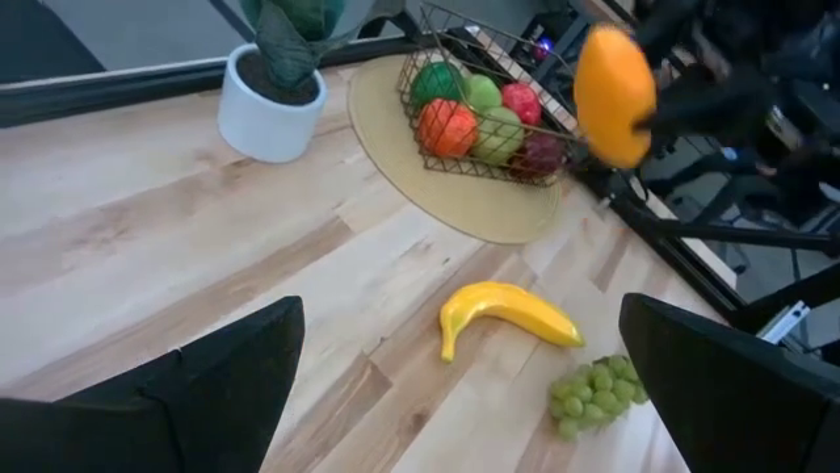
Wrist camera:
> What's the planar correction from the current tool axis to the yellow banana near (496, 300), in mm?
64 to the right / 154 down
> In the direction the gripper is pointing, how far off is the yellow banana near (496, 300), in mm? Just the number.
300
